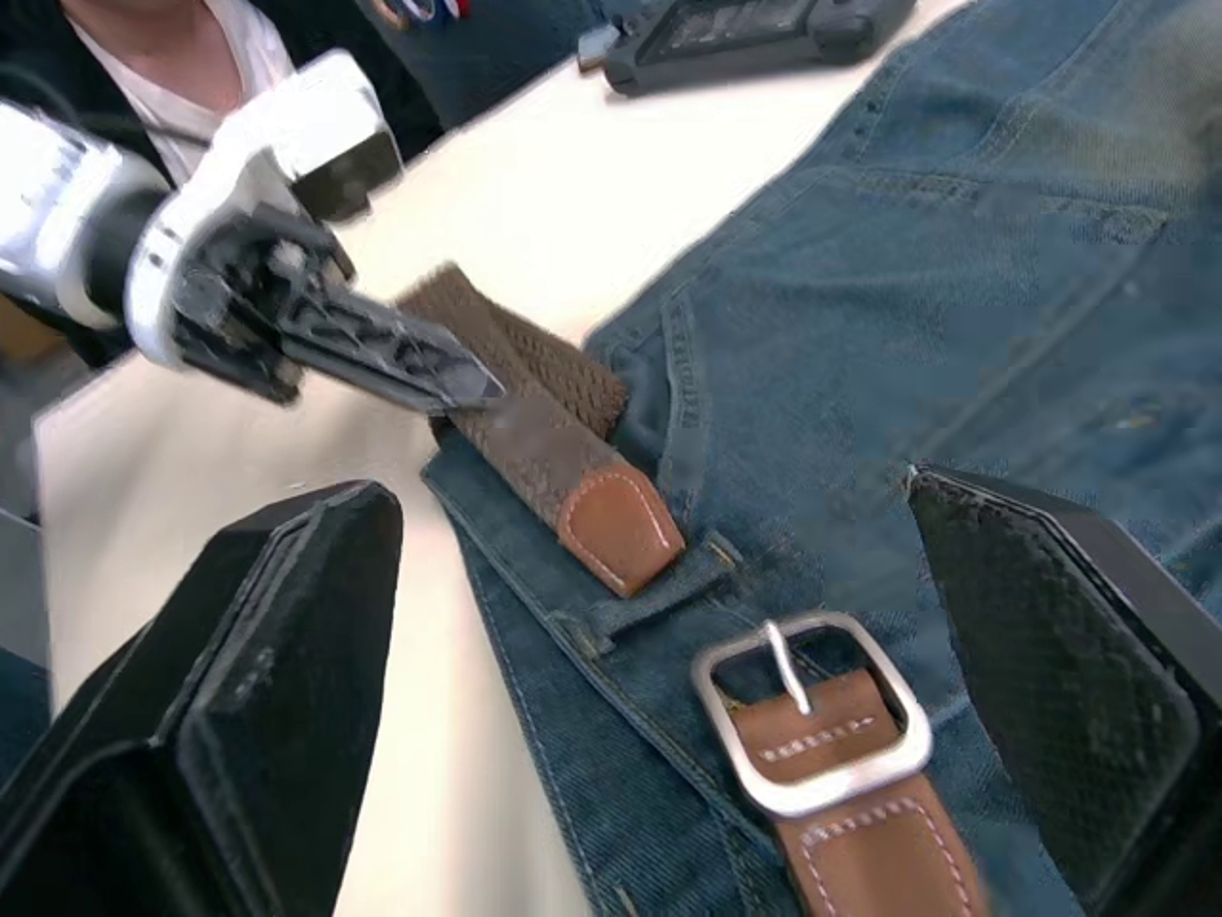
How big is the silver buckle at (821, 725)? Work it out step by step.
True size ≈ 3.9 cm
Edges: (775, 622), (852, 795)
Size in pixels = √((852 − 775)² + (795 − 622)²) = 189 px
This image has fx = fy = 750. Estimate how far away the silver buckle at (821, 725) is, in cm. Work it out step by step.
Depth = focal length × true size / size in pixels = 750 × 3.9 / 189 = 15.5 cm
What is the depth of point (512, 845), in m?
0.18
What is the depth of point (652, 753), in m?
0.17
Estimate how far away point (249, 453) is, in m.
0.37
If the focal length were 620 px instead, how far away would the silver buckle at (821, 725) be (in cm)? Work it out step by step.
Depth = focal length × true size / size in pixels = 620 × 3.9 / 189 = 12.8 cm
